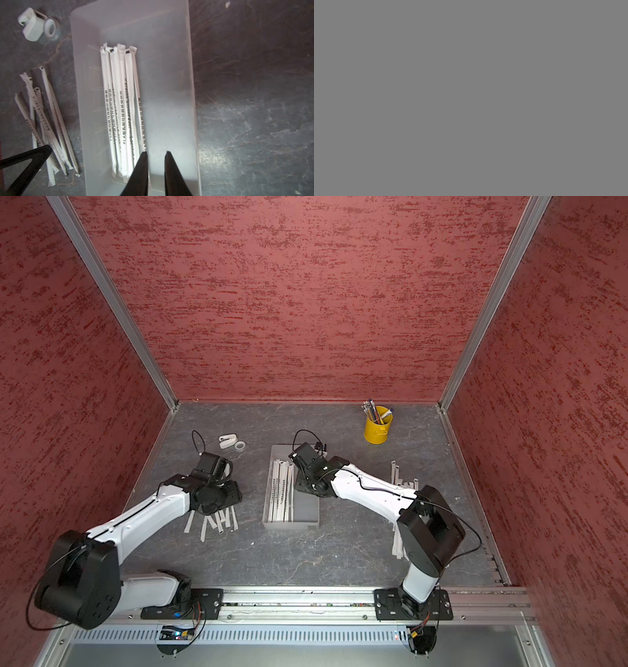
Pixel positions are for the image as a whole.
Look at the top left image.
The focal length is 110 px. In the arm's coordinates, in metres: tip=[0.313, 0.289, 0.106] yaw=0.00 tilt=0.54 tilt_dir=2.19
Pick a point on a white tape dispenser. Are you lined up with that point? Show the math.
White tape dispenser: at (34, 27)
Spot straight below the gripper: (174, 127)
Gap right in the image ≈ -0.323 m
Gap up in the image ≈ 0.195 m
Image right, in the arm's axes = (cos(yaw), sin(yaw)) = (cos(0.00), sin(0.00)) = (1.000, 0.000)
Image up, in the arm's axes = (-sin(yaw), cos(yaw)) = (0.000, 1.000)
Move = gap right × image right + gap up × image up = -0.323 × (1.000, 0.000) + 0.195 × (0.000, 1.000) = (-0.323, 0.195) m
Goal = tip + move = (0.313, 0.289) + (-0.323, 0.195) = (-0.010, 0.484) m
Distance to move = √((-0.323)² + 0.195²) = 0.377 m
Lined up (within 0.02 m)? 0.377 ≥ 0.02, so no
